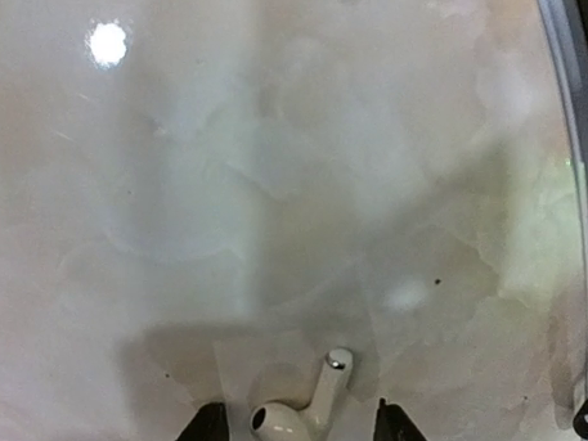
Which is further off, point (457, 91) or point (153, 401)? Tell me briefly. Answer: Probably point (153, 401).
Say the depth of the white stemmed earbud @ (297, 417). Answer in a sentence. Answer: I'd say 3.7 inches.
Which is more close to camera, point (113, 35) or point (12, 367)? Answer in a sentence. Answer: Point (113, 35) is closer to the camera.
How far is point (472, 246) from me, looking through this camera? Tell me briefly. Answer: 3.3 inches or so.
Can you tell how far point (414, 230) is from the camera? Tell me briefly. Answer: Estimated at 3.2 inches.
